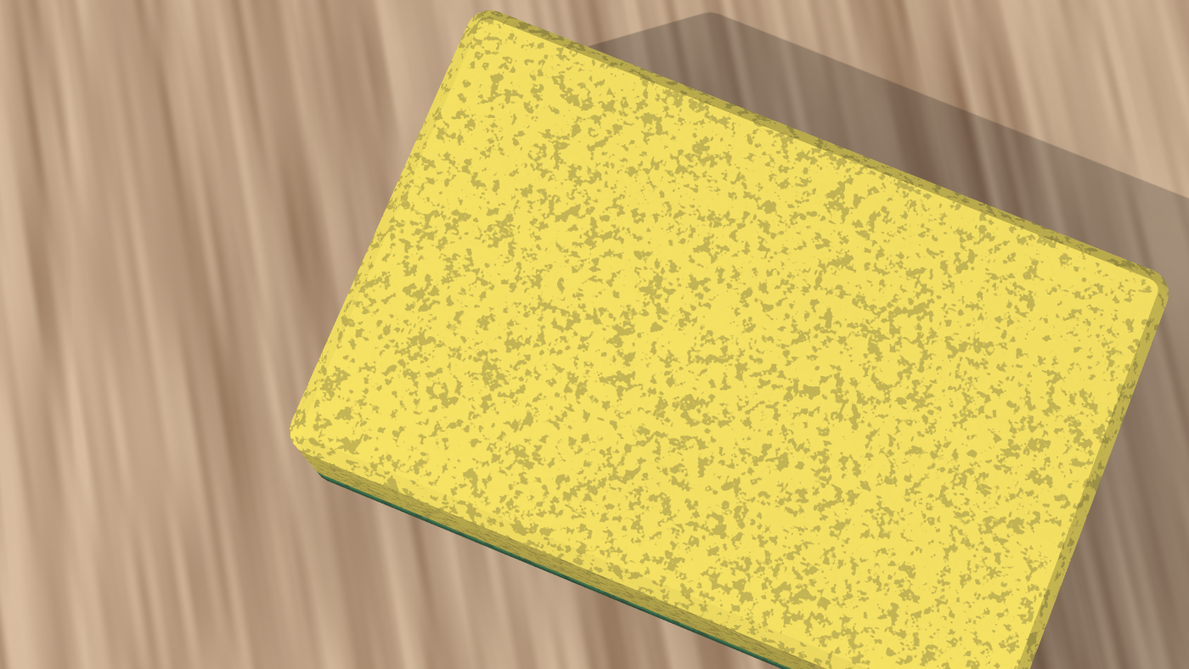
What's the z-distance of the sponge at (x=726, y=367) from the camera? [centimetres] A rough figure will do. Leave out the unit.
34
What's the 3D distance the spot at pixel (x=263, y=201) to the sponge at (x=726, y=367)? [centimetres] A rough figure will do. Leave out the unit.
9
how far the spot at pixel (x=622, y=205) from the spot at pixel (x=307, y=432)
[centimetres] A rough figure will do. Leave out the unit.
6
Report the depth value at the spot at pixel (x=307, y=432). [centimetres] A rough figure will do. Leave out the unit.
34
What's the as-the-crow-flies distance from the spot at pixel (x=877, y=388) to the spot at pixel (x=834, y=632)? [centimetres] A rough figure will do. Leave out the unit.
4
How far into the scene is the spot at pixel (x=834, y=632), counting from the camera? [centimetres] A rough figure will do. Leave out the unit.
33
